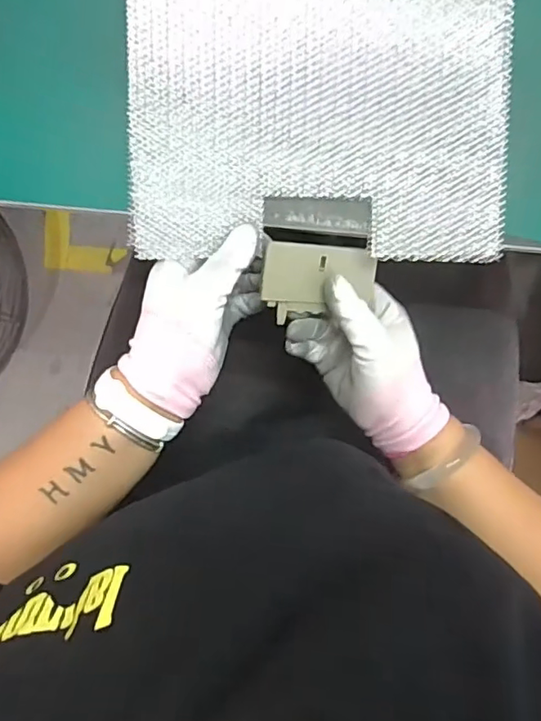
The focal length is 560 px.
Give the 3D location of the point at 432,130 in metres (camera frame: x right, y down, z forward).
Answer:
(0.109, -0.155, 0.377)

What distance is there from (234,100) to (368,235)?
126mm

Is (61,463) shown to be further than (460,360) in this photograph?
No

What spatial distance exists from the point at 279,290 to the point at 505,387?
279 millimetres

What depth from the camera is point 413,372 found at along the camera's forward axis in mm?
413

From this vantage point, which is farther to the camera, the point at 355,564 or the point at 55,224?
the point at 55,224

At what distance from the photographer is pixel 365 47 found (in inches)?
14.42

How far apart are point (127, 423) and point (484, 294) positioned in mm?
368

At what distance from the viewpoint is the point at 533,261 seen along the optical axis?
111.3cm

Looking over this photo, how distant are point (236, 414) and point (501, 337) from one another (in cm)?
27.1

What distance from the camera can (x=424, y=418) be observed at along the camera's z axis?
409 mm

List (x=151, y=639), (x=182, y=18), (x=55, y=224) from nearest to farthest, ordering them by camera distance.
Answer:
(x=151, y=639) → (x=182, y=18) → (x=55, y=224)

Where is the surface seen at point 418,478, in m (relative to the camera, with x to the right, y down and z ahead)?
(0.109, 0.087, 0.413)

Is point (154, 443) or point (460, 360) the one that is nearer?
point (154, 443)

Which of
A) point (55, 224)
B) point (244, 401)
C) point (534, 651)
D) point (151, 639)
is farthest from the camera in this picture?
point (55, 224)

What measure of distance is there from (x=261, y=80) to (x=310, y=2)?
0.192 ft

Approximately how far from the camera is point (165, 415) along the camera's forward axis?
38.2 centimetres

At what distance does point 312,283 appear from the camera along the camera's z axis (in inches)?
15.71

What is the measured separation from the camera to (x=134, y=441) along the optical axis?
1.238 feet

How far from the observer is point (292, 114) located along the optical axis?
0.373 metres

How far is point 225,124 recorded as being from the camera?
1.219 ft

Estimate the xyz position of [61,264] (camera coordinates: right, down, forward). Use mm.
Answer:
(-414, -190, 1108)

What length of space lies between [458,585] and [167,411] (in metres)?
0.209
